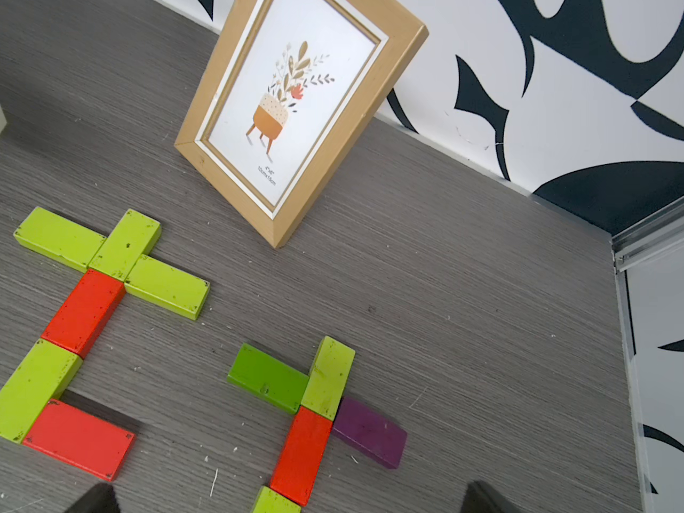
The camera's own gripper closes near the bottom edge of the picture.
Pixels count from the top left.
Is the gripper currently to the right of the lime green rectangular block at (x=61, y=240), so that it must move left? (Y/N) Y.
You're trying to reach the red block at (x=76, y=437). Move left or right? I'd say left.
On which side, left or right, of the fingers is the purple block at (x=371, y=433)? The answer is right.
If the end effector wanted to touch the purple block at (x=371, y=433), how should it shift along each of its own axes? It's 5.6 cm right, 12.8 cm down and 14.4 cm forward in the gripper's frame.
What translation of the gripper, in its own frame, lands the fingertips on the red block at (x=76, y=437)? The fingertips will meet the red block at (x=76, y=437) after a gripper-frame move of 14.5 cm left, 9.4 cm down and 10.6 cm forward.
